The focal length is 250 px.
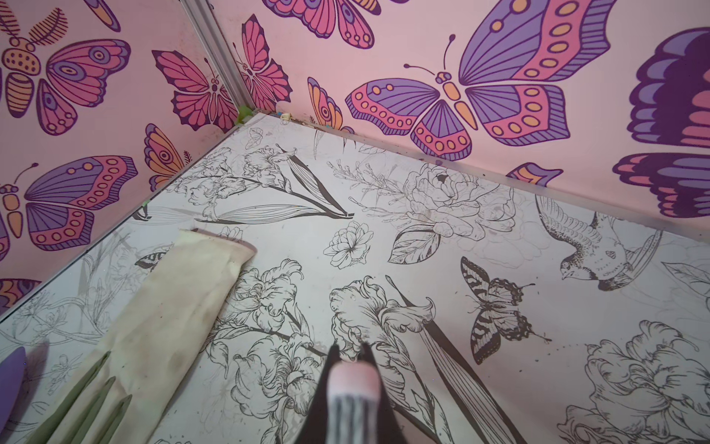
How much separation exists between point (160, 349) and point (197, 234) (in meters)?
0.139

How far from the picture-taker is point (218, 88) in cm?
54.6

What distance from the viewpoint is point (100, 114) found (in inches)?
16.09

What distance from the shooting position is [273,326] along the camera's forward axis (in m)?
0.268

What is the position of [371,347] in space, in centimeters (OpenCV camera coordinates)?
(2.2, 11.6, 24.0)

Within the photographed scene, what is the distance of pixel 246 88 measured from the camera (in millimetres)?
566

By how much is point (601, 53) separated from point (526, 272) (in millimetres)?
198

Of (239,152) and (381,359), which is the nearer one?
(381,359)

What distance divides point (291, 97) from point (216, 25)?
18.1 centimetres

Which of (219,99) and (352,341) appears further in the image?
(219,99)

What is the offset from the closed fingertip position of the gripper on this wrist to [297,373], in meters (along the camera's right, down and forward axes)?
(-0.049, 0.088, 0.142)

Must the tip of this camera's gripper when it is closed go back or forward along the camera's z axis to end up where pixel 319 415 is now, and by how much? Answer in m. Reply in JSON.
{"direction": "back", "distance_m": 0.031}

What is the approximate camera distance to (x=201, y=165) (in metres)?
0.462

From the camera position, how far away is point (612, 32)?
21.3cm

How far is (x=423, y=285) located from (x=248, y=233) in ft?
0.785

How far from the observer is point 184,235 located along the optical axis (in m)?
0.353

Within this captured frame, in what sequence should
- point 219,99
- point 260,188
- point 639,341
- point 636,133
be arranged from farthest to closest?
point 219,99 > point 260,188 > point 636,133 > point 639,341

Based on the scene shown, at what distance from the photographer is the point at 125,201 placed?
475 millimetres

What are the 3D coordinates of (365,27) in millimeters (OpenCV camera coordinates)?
(22, -233, 329)

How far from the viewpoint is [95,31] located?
1.230 feet

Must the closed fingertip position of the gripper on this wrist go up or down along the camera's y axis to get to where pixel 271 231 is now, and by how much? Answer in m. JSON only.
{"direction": "up", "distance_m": 0.032}

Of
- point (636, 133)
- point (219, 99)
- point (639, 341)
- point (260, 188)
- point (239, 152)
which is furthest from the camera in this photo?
point (219, 99)

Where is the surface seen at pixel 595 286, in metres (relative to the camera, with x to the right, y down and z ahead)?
(0.234, 0.061, 0.236)

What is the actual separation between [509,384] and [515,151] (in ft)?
0.835

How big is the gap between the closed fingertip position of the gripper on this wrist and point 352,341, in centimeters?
16.3

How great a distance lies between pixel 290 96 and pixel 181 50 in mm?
209

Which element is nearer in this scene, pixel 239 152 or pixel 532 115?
pixel 532 115
